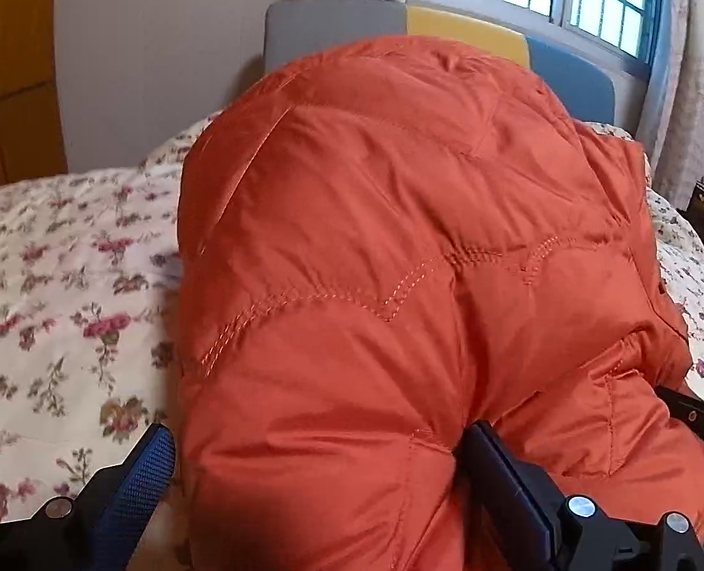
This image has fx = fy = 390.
**Find the depth of pixel (211, 247).**
approx. 11cm

**Please estimate how far pixel (229, 213) lies from pixel (437, 259).**
approx. 6cm

**What's the depth to pixel (437, 259)?**
approx. 10cm

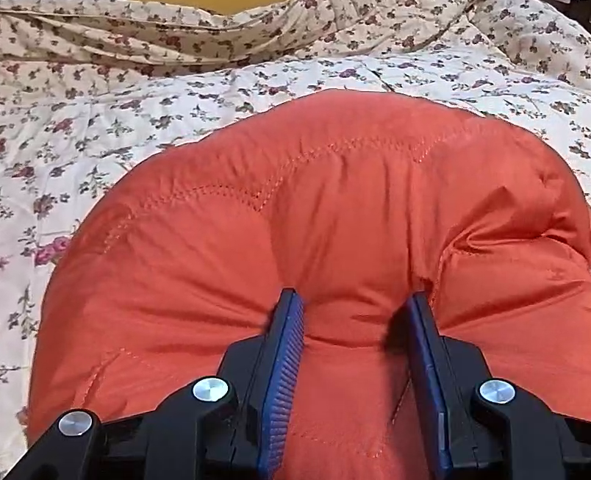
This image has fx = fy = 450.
**Find the depth of pixel (530, 295).**
approx. 11cm

**Please estimate how far pixel (479, 428) lies from pixel (265, 21).**
approx. 81cm

**What's the depth to pixel (265, 21)?**
approx. 76cm

